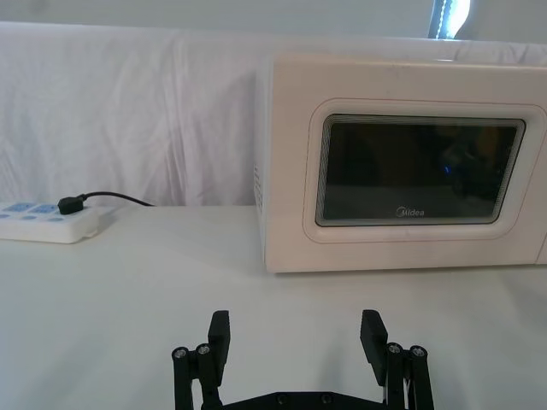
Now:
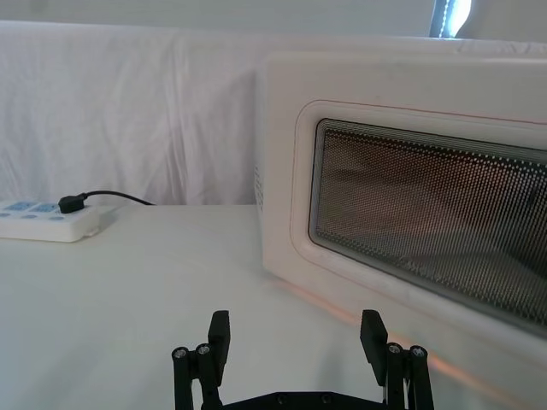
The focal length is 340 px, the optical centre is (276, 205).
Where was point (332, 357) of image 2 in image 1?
[331, 358]
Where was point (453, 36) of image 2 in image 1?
[451, 37]
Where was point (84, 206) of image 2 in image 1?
[83, 207]
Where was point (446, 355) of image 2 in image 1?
[445, 356]
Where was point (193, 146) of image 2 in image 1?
[192, 147]
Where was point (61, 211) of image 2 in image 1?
[61, 212]
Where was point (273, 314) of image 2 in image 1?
[273, 315]
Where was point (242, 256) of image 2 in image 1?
[241, 257]
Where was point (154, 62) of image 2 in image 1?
[153, 63]
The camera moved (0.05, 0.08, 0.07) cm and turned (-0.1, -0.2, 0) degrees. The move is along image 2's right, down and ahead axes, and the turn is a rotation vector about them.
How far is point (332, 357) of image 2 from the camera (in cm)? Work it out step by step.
In image 1: (331, 358)
Lens distortion: small
Corrected for the turn = (331, 358) rotated by (0.1, 0.2, 0) degrees = (332, 357)
Shift in x = 332 - 332 = 0 px, too small to triangulate
Depth ~ 29.3 cm
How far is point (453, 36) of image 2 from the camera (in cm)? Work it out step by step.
In image 1: (451, 37)
Lens distortion: small
Corrected for the turn = (451, 37) rotated by (0.1, 0.2, 0) degrees = (453, 36)
Shift in x = 453 - 453 = 0 px, too small to triangulate
Depth ~ 85.4 cm
